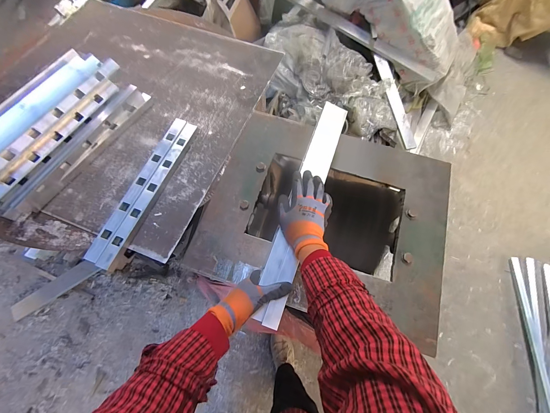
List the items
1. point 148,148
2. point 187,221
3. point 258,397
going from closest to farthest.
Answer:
point 187,221 → point 148,148 → point 258,397

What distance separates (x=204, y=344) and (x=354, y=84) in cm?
142.2

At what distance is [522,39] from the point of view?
1734 millimetres

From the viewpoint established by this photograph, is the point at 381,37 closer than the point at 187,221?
No

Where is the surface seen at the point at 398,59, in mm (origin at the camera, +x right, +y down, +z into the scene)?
(726, -866, 1507)

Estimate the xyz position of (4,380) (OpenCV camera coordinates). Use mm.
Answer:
(-1186, 761, 1122)

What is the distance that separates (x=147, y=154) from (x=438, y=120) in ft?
5.477

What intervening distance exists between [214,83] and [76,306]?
1224 millimetres

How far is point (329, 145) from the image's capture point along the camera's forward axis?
23.99 inches

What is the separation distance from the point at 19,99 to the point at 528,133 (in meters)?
2.541

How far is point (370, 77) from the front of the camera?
4.636ft

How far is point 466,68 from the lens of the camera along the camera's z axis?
5.577ft

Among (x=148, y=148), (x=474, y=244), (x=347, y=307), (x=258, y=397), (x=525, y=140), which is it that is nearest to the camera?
(x=347, y=307)

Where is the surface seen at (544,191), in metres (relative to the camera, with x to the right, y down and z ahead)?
(1.535, -0.086, 1.457)

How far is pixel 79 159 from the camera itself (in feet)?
2.768

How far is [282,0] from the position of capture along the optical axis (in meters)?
1.585

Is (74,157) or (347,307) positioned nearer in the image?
(347,307)

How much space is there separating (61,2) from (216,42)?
1021 millimetres

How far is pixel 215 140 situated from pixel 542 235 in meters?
1.728

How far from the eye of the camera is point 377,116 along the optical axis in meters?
1.309

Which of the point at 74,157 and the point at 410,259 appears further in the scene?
the point at 74,157

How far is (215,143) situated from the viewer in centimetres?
90.9

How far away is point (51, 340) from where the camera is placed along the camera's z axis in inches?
46.04
